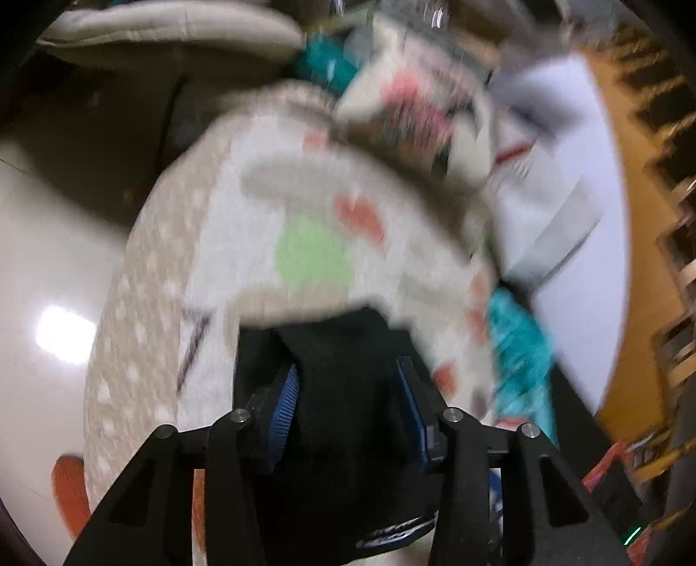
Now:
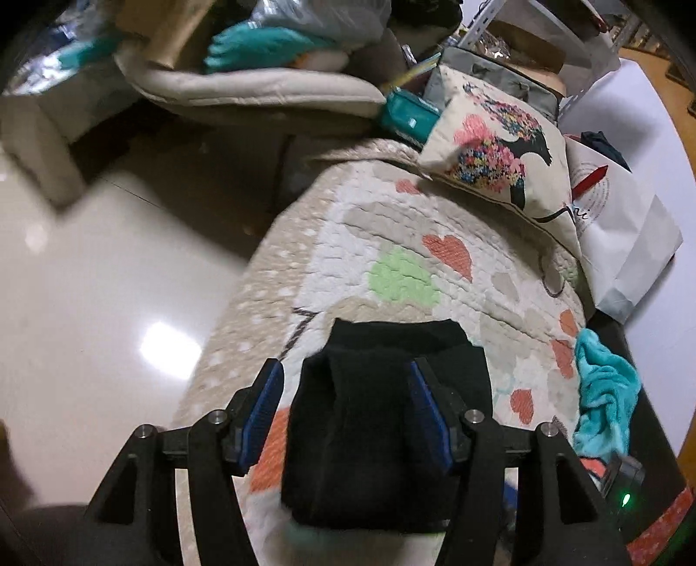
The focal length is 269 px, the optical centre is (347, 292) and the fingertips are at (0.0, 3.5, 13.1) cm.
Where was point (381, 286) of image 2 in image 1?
[289, 266]
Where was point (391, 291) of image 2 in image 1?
[301, 271]
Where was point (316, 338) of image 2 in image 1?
[217, 346]
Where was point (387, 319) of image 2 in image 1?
[300, 310]
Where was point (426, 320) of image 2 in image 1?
[344, 307]
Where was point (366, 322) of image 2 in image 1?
[277, 318]
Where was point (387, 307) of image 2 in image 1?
[298, 292]
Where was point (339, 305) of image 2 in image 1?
[242, 297]
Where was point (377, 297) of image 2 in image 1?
[286, 281]
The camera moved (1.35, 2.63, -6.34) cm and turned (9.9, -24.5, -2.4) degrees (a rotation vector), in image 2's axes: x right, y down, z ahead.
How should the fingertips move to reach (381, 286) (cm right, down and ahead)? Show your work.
In image 1: (289, 266)
Lens distortion: small
Without the rotation = (289, 266) rotated by (-9.9, 24.5, 2.4) degrees = (406, 313)
Parallax in y = 313 - 286 = 27 px
Pixels from centre = 313 - 292 = 21 px
Depth = (focal length * move down - pixels from centre * move ahead) / parallax = (269 * 2.63 - 21 * (-6.34)) / 27 = (707.47 - (-133.14)) / 27 = 840.61 / 27 = 31.1 cm
Right of the camera = (x - centre x) * depth / focal length = (381 - 347) * 31.1 / 269 = 3.9 cm
Down from the camera = (y - centre y) * depth / focal length = (286 - 292) * 31.1 / 269 = -0.7 cm
Offset = (right, down, depth) - fingertips = (3.9, -0.7, 31.1) - (0.0, 3.5, 13.1) = (3.9, -4.2, 18.0) cm
Would closing now pinch that exact spot? no
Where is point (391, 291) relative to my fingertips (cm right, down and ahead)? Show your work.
In image 1: (301, 271)
Lens distortion: small
Without the rotation = (301, 271) rotated by (-9.9, 24.5, 2.4) degrees = (418, 319)
Parallax in y = 319 - 291 = 28 px
Pixels from centre = 319 - 292 = 27 px
Depth = (focal length * move down - pixels from centre * move ahead) / parallax = (269 * 2.63 - 27 * (-6.34)) / 28 = (707.47 - (-171.18)) / 28 = 878.65 / 28 = 31.4 cm
Right of the camera: about 5.3 cm
Down from the camera: about -0.2 cm
Offset = (right, down, depth) - fingertips = (5.3, -0.2, 31.4) - (0.0, 3.5, 13.1) = (5.3, -3.7, 18.3) cm
Would closing now pinch that exact spot? no
